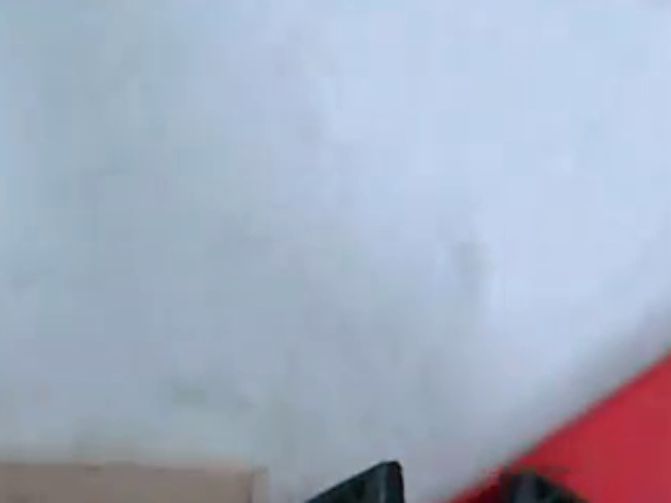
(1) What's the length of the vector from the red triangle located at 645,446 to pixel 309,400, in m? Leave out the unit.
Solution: 0.047
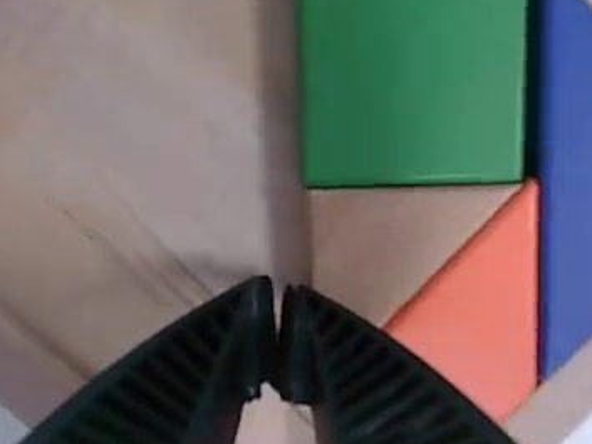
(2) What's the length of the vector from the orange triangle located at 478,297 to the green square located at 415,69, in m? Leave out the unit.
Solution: 0.037
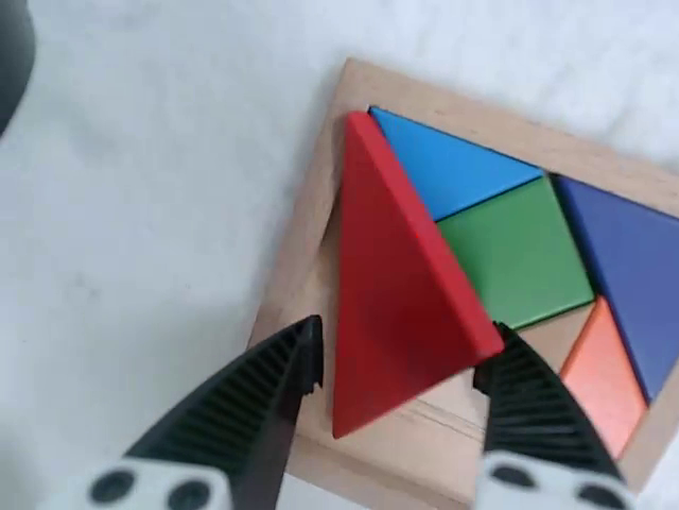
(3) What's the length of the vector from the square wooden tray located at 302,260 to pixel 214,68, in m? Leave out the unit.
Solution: 0.058
